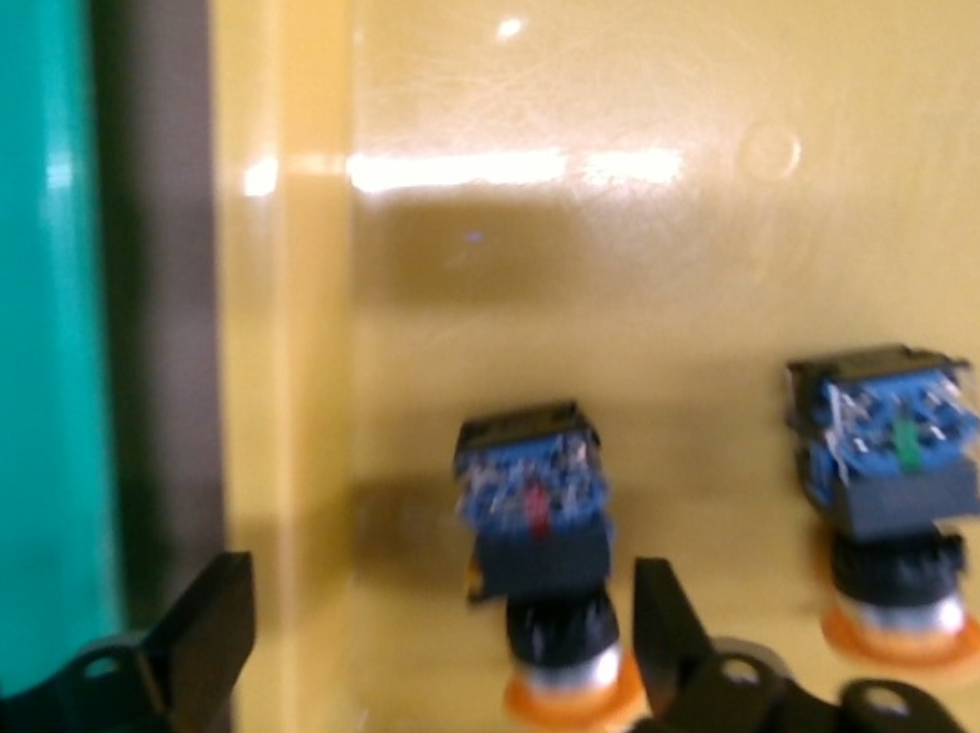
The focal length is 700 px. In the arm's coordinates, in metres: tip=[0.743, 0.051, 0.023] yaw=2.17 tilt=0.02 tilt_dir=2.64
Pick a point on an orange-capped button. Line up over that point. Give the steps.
Orange-capped button: at (538, 514)
Going straight down, the gripper lands at: (454, 522)
Gap right in the image ≈ 0.021 m
Gap up in the image ≈ 0.012 m
Image right, in the arm's axes = (cos(yaw), sin(yaw)) = (cos(2.17), sin(2.17)) = (-0.564, 0.826)
Image up, in the arm's axes = (-sin(yaw), cos(yaw)) = (-0.826, -0.564)
Move = gap right × image right + gap up × image up = 0.021 × (-0.564, 0.826) + 0.012 × (-0.826, -0.564) = (-0.022, 0.011) m
Goal = tip + move = (0.743, 0.051) + (-0.022, 0.011) = (0.721, 0.062) m
Length of the move = √((-0.022)² + 0.011²) = 0.025 m
Lined up already (within 0.02 m)? 0.025 ≥ 0.02, so no
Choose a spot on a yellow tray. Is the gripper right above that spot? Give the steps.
Yellow tray: at (638, 67)
Going straight down, the gripper lands at: (454, 522)
Gap right in the image ≈ 0.050 m
Gap up in the image ≈ 0.122 m
Image right, in the arm's axes = (cos(yaw), sin(yaw)) = (cos(2.17), sin(2.17)) = (-0.564, 0.826)
Image up, in the arm's axes = (-sin(yaw), cos(yaw)) = (-0.826, -0.564)
Move = gap right × image right + gap up × image up = 0.050 × (-0.564, 0.826) + 0.122 × (-0.826, -0.564) = (-0.129, -0.028) m
Goal = tip + move = (0.743, 0.051) + (-0.129, -0.028) = (0.614, 0.023) m
Length of the move = √((-0.129)² + (-0.028)²) = 0.132 m
Lined up (within 0.02 m)? 0.132 ≥ 0.02, so no
